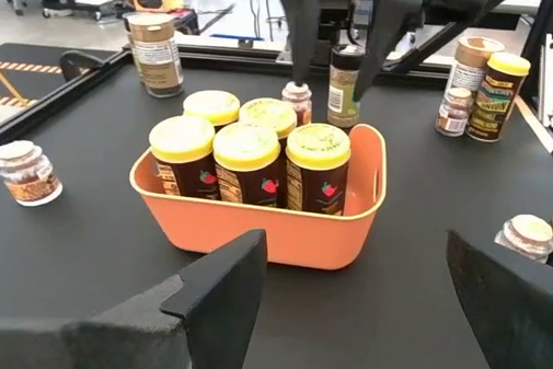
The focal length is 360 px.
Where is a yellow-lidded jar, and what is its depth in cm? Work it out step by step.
Location: (181, 136)
Edges: (157, 160), (213, 156)
Size in pixels = sqrt((213 - 157)^2 + (160 - 156)^2) = 56 px
Physical size: about 4.1 cm
Depth = focal length * physical size / size in pixels = 360 * 4.1 / 56 = 26.4 cm
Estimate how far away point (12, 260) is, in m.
0.31
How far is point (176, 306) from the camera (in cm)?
6.2
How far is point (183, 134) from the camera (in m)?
0.27
